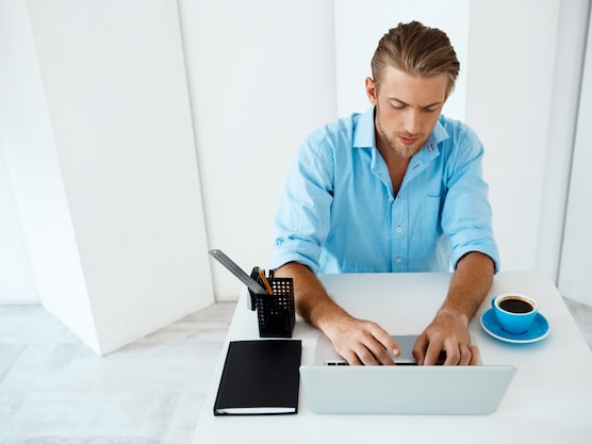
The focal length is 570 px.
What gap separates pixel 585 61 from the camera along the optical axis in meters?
2.40

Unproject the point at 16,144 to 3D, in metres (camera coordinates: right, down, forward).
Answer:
(-1.24, -0.35, 2.53)

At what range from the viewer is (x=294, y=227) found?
4.91 ft

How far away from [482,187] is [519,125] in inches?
36.6

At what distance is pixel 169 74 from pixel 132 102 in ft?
0.70

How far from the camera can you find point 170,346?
2.58 meters

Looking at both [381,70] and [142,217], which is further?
[142,217]

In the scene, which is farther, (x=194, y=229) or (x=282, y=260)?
(x=194, y=229)

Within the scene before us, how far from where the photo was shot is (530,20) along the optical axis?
219cm

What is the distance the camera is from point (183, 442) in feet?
6.64

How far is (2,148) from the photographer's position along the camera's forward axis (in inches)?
107

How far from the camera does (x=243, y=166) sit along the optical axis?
2684 mm

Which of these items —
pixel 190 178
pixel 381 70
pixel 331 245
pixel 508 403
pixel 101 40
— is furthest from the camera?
pixel 190 178

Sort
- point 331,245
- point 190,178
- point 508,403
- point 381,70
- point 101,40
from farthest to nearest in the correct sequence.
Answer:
point 190,178 → point 101,40 → point 331,245 → point 381,70 → point 508,403

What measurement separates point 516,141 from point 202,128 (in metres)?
1.38

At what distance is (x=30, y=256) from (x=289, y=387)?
7.39ft

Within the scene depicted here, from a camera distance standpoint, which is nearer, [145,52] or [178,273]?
[145,52]

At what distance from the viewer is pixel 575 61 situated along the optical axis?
242 cm

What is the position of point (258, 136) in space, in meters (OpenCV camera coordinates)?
(-0.17, -0.39, 2.62)

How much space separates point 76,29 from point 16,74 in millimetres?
372

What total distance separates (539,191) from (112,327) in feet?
6.50

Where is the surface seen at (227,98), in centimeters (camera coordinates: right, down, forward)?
(-31, -56, 256)

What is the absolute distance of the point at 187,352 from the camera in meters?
2.53
